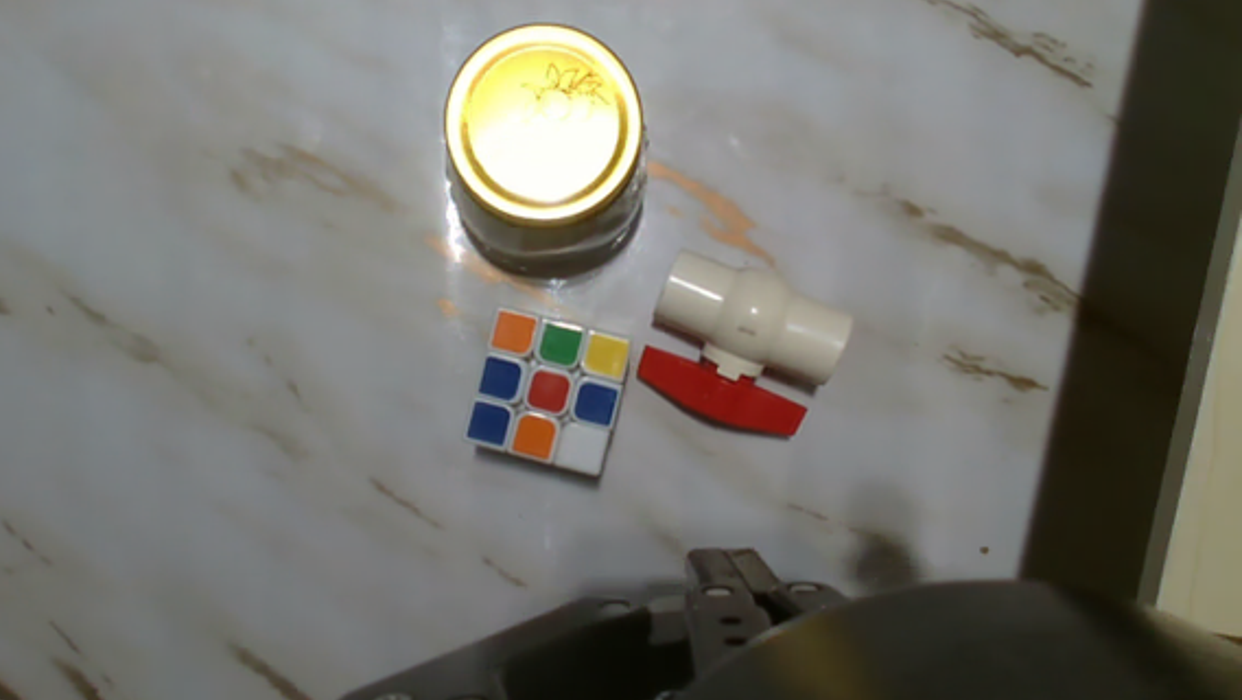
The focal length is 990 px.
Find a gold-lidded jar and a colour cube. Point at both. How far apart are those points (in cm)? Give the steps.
Gold-lidded jar: pixel (545, 119), depth ≈ 35.1 cm
Colour cube: pixel (545, 410), depth ≈ 38.0 cm
Gap across the image ≈ 10.5 cm
Depth gap = 38.0 − 35.1 = 2.9 cm
Distance = √(gap across the image² + depth gap²) = √(10.5² + 2.9²) = 10.9 cm
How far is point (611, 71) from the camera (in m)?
0.349
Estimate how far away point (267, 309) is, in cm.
43.8
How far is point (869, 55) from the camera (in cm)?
43.7
